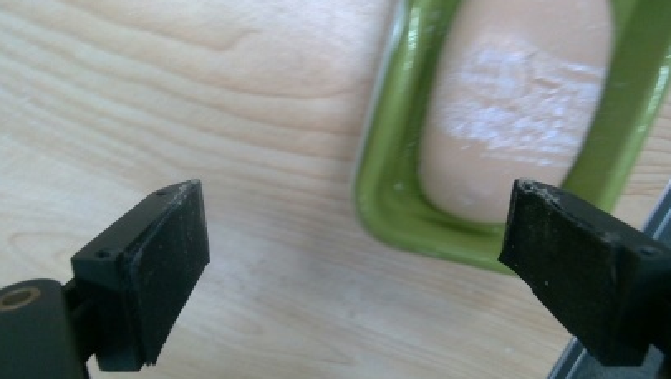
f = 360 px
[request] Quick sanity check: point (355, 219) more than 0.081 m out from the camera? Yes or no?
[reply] yes
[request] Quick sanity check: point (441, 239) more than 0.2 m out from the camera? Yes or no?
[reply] no
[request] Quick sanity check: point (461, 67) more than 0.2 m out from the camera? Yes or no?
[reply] no
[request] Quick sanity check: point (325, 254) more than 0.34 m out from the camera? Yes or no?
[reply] no
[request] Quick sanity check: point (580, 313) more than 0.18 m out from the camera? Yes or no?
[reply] no
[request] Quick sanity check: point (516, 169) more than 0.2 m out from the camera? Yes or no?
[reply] no
